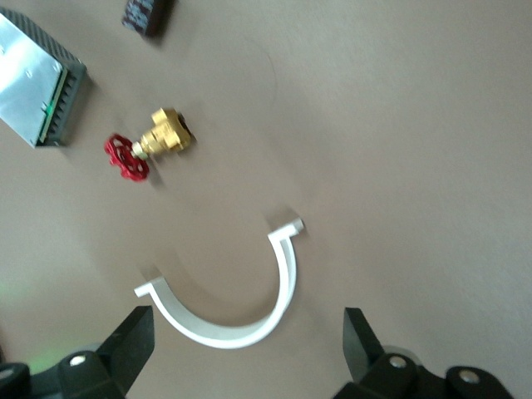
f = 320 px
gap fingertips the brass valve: 20.0 cm
